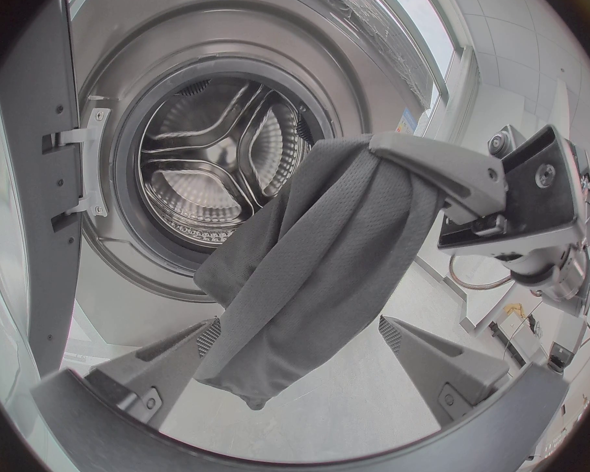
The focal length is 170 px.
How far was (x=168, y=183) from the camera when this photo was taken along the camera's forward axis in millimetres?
392

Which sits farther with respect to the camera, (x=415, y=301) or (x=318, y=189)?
(x=415, y=301)

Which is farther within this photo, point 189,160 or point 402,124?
point 189,160

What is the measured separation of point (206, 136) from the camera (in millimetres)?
363

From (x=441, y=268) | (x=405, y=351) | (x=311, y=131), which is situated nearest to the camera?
(x=405, y=351)

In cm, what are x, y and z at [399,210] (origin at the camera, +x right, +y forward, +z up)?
(5.0, 7.2, 1.2)

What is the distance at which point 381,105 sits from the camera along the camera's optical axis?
0.696ft

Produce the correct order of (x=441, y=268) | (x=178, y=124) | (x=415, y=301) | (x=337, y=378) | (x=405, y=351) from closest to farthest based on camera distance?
1. (x=405, y=351)
2. (x=178, y=124)
3. (x=337, y=378)
4. (x=415, y=301)
5. (x=441, y=268)

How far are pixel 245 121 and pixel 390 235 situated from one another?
47.2 cm

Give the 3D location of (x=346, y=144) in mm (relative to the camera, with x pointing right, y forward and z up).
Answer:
(26, 78, 47)

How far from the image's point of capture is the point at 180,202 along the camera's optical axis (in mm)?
426

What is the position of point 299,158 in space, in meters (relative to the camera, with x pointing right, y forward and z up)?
(0.015, 0.533, 0.260)

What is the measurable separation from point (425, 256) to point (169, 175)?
2.551 m

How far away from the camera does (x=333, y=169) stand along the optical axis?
8.4 centimetres

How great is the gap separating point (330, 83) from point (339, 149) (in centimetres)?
19.1

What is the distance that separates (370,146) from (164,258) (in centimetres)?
28.5

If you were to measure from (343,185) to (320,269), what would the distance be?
0.044 meters

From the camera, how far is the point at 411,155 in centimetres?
6.4

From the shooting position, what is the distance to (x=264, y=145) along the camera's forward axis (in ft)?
1.522

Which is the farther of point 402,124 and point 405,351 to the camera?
point 402,124

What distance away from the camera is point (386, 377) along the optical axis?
0.492 meters

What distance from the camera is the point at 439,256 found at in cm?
170.1

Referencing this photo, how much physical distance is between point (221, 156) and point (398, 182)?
1.524 feet
